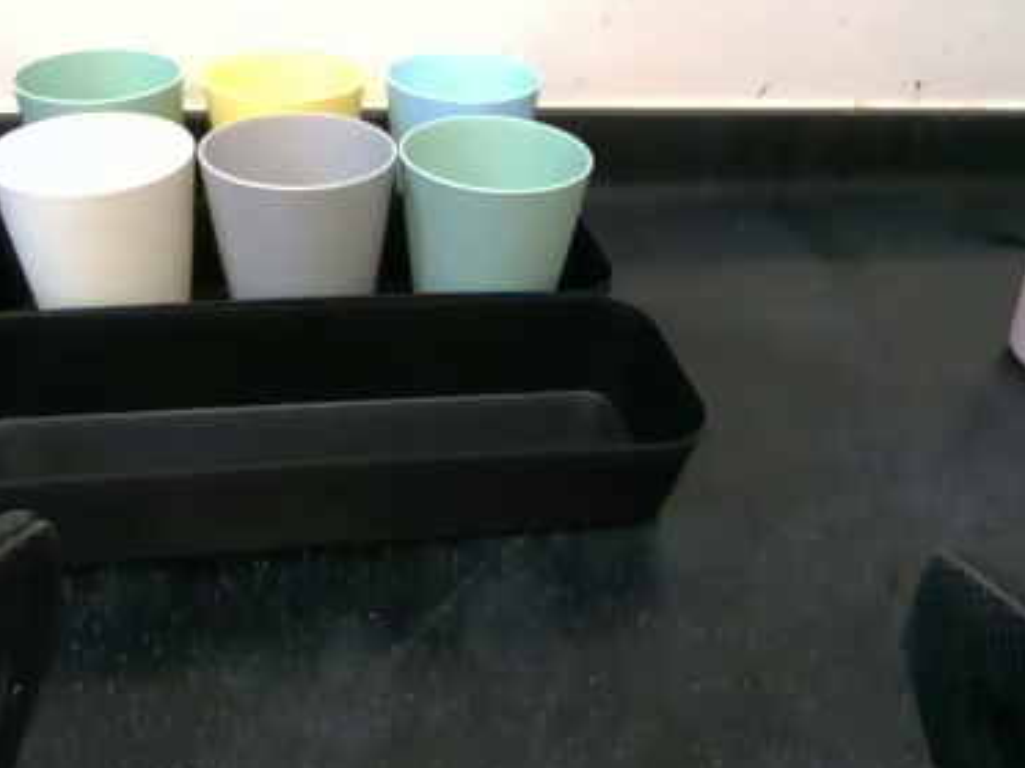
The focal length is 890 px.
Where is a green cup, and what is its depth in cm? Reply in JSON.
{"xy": [497, 152], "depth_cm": 40.6}
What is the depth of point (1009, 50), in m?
0.548
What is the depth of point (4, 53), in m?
0.471
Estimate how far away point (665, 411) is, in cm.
32.9
